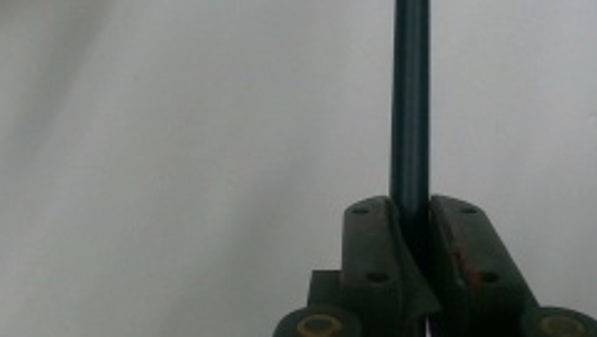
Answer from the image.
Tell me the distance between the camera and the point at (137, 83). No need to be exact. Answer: Roughly 0.18m from the viewpoint.
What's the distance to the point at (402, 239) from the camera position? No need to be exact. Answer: I'd estimate 0.09m.
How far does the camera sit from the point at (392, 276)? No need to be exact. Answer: Looks like 0.08m.
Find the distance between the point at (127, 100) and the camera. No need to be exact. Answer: I'd estimate 0.18m.
